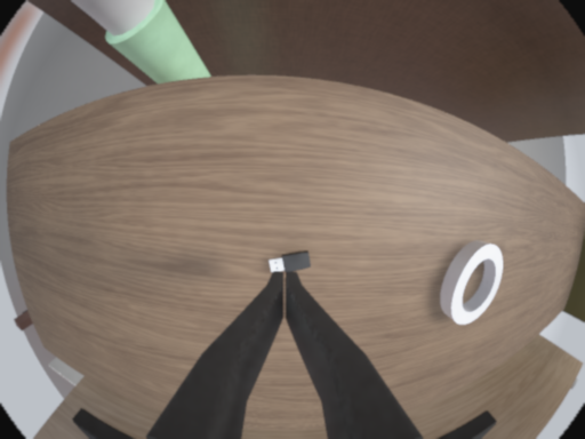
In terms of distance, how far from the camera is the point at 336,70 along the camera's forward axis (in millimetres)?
617

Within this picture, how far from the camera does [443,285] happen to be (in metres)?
0.210

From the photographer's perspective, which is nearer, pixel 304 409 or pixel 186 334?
pixel 186 334

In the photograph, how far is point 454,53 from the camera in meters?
0.349

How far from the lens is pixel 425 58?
16.86 inches

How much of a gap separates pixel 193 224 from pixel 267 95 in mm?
138

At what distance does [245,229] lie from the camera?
0.618 feet

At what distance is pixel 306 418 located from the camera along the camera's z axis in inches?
9.25

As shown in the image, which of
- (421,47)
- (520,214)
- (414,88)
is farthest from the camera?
(414,88)

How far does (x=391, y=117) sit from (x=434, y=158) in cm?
6.7

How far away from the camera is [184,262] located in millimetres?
189

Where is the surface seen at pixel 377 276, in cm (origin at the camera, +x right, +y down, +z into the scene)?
(8.7, 5.8, 20.3)

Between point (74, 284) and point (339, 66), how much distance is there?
87.6 centimetres

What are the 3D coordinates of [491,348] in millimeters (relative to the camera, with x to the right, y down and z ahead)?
(427, 276, 255)

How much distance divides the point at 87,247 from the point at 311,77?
0.834 meters

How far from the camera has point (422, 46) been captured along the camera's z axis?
377 millimetres

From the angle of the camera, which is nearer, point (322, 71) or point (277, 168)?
point (277, 168)
